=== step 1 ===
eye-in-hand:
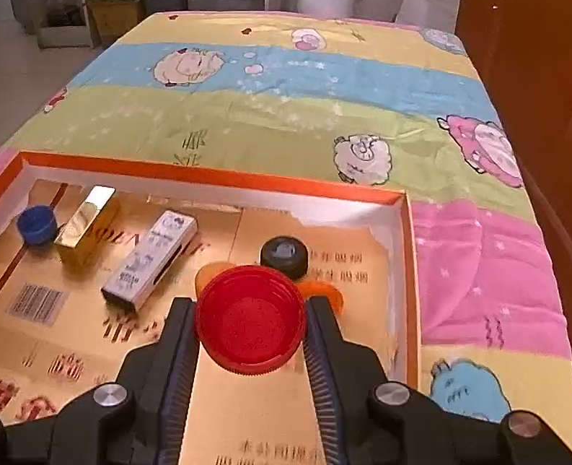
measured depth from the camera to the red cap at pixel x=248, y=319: 4.6 inches
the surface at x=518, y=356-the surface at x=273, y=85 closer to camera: the surface at x=518, y=356
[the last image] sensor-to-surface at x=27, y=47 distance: 72.4 inches
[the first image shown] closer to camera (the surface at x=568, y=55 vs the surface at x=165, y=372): the surface at x=165, y=372
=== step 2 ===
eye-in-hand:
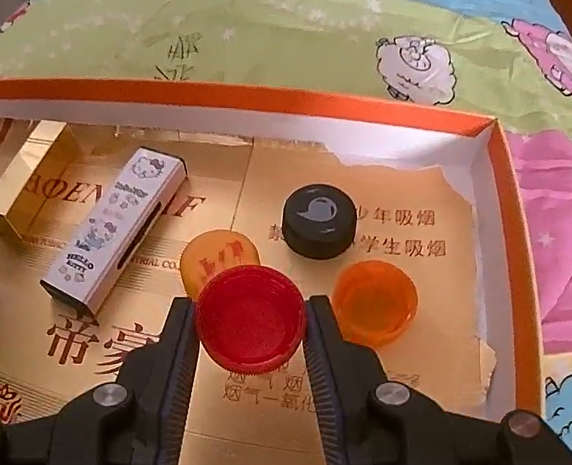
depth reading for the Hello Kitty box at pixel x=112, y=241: 6.4 inches
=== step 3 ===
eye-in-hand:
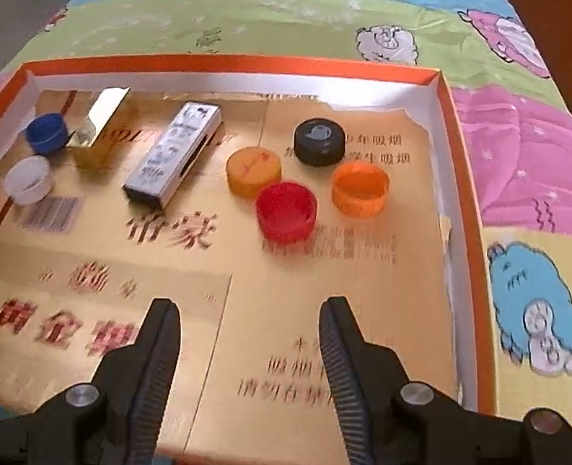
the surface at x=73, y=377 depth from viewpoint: 6.5 inches
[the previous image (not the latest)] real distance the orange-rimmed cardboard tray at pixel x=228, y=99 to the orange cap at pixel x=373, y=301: 4.3 inches
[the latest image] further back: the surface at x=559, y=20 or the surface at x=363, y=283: the surface at x=559, y=20
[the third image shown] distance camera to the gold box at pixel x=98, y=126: 9.7 inches
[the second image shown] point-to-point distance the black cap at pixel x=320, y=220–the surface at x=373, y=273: 1.2 inches
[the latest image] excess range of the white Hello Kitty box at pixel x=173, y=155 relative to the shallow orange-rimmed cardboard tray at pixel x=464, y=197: 1.2 inches
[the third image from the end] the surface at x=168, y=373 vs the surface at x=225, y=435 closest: the surface at x=168, y=373
